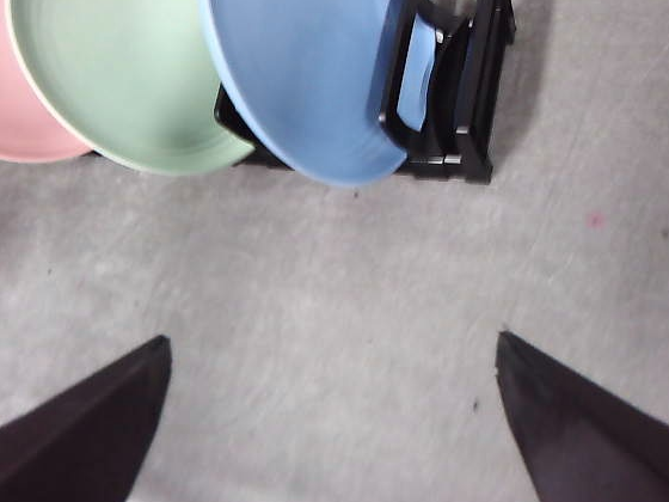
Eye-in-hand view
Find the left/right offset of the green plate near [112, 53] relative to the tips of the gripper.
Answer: 0.154 metres left
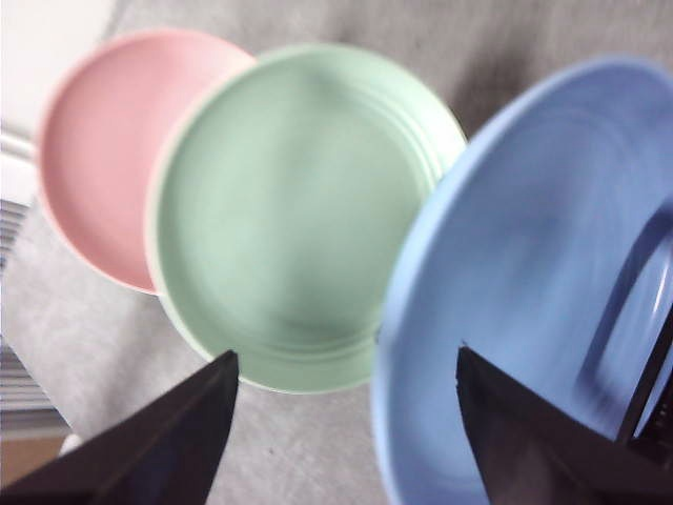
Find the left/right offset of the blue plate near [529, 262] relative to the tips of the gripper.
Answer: 0.070 metres right
